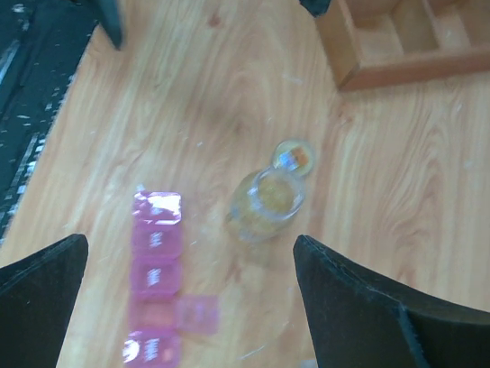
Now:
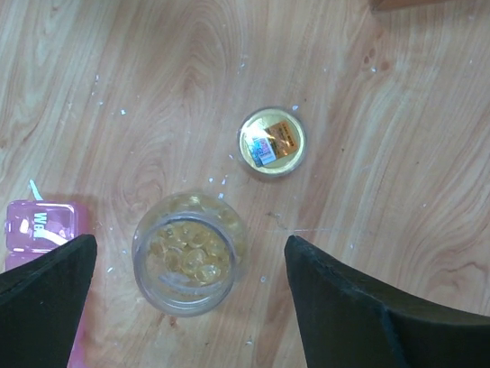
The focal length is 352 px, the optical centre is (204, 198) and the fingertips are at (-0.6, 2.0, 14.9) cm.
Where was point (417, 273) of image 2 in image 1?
[388, 237]
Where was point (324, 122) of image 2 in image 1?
[320, 150]
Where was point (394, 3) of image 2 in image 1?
[350, 87]
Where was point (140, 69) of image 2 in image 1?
[209, 120]
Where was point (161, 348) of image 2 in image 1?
[231, 297]
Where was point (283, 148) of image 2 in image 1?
[301, 161]
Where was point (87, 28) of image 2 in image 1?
[177, 97]
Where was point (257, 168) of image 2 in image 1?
[287, 172]
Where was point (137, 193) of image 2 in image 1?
[210, 193]
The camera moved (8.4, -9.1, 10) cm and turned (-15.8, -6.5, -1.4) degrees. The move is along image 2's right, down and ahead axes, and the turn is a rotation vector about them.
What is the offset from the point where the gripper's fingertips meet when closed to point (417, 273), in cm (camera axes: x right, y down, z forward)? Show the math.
Same point in image 1: (388, 237)
Lens distortion: small
With the camera's turn undone = (388, 237) rotated by (15.8, 6.5, 1.4) degrees = (444, 144)
Shift in y = 144 - 273 = -129 px
Pixels from centre = 144 - 198 = -54 px
Depth = (focal length * move down - pixels from centre * move ahead) / shift = (352 * (-9.1) - (-54) * 10) / (-129) = (-3203.2 - (-540)) / (-129) = -2663.2 / (-129) = 20.6 cm
Right of the camera = (x - centre x) * depth / focal length = (417 - 204) * 20.6 / 352 = 12.5 cm
Down from the camera = (y - centre y) * depth / focal length = (273 - 198) * 20.6 / 352 = 4.4 cm
From the fingertips = (right, down, depth) - fingertips = (12.5, 4.4, 20.6) - (-0.6, 2.0, 14.9) = (13.1, 2.4, 5.7) cm
Between the fingers? no
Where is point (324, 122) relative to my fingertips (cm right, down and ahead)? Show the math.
Same point in image 1: (320, 150)
Lens distortion: small
With the camera's turn undone = (320, 150) rotated by (15.8, 6.5, 1.4) degrees = (381, 43)
Shift in y = 43 - 122 = -79 px
Pixels from centre = 43 - 198 = -155 px
Depth = (focal length * move down - pixels from centre * move ahead) / shift = (352 * (-9.1) - (-155) * 10) / (-79) = (-3203.2 - (-1550)) / (-79) = -1653.2 / (-79) = 20.9 cm
Right of the camera = (x - centre x) * depth / focal length = (324 - 204) * 20.9 / 352 = 7.1 cm
Down from the camera = (y - centre y) * depth / focal length = (122 - 198) * 20.9 / 352 = -4.5 cm
From the fingertips = (right, down, depth) - fingertips = (7.1, -4.5, 20.9) - (-0.6, 2.0, 14.9) = (7.7, -6.5, 6.0) cm
Between the fingers? no
